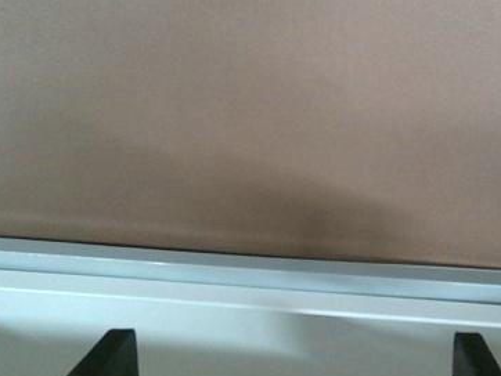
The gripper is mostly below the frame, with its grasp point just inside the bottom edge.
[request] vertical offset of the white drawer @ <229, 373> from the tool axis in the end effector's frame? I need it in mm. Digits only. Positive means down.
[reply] 22
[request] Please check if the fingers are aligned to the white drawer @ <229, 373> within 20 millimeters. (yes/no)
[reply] No.
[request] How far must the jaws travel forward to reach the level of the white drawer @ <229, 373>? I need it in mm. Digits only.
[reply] 36
